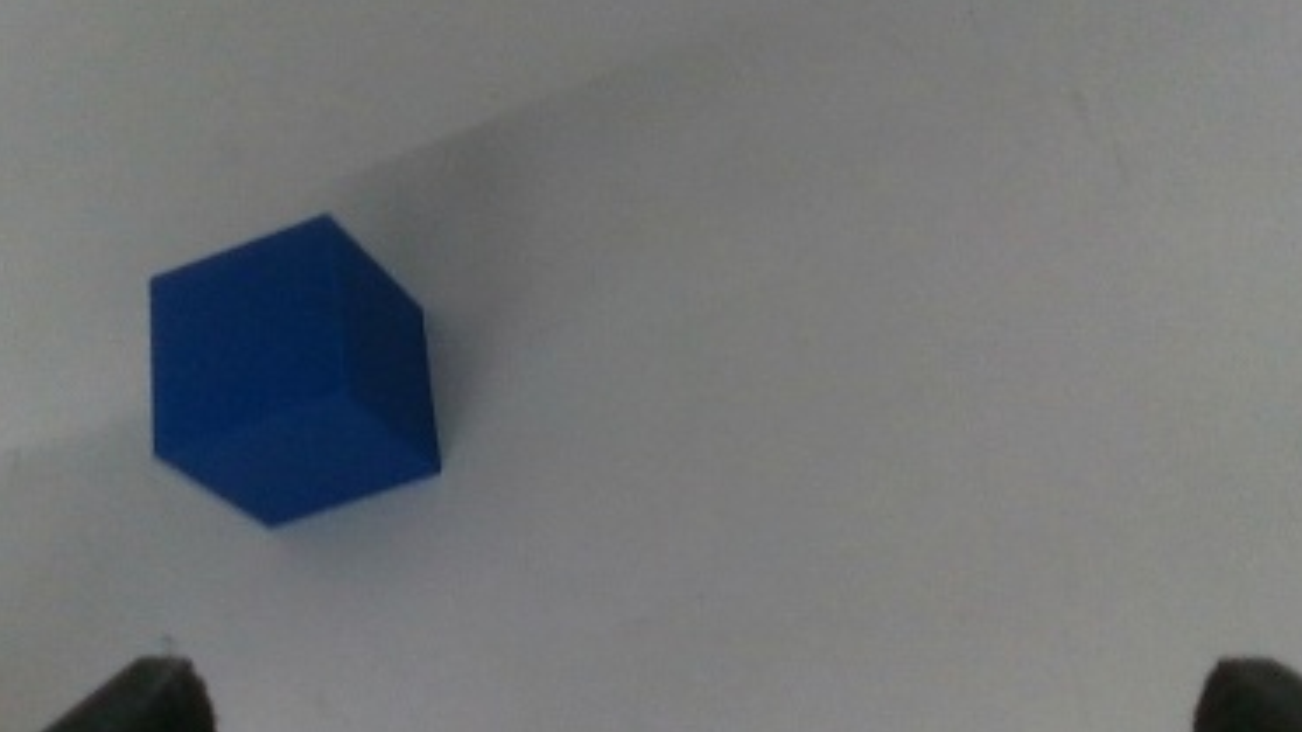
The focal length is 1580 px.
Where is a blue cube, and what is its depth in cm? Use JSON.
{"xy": [295, 373], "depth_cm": 36.9}
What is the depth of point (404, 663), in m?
0.39
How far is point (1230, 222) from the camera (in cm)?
35.9
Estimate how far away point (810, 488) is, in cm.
36.8
